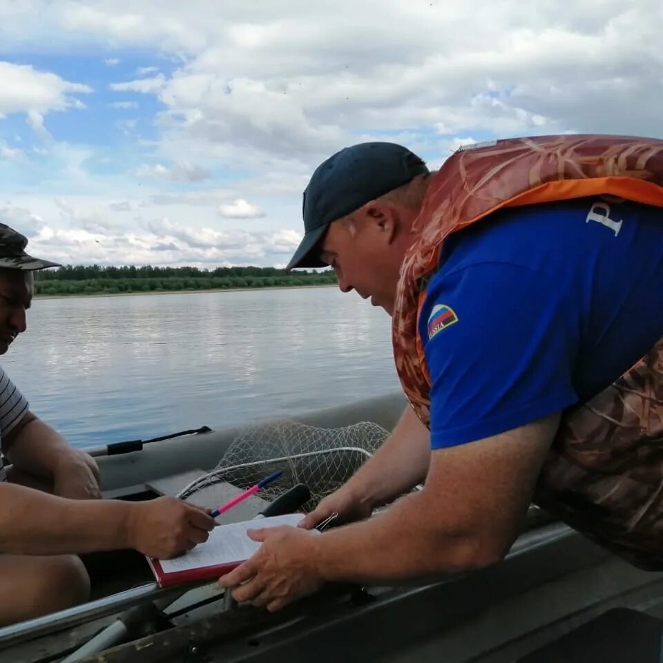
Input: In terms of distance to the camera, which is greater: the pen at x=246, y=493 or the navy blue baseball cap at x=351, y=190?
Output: The pen.
